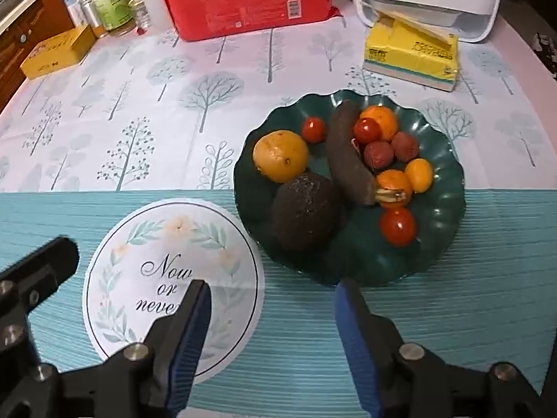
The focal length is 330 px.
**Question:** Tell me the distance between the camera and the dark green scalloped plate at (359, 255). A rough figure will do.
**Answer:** approximately 29 cm

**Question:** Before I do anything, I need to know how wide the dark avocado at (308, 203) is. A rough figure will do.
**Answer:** approximately 6 cm

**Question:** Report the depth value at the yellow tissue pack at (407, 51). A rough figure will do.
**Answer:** approximately 38 cm

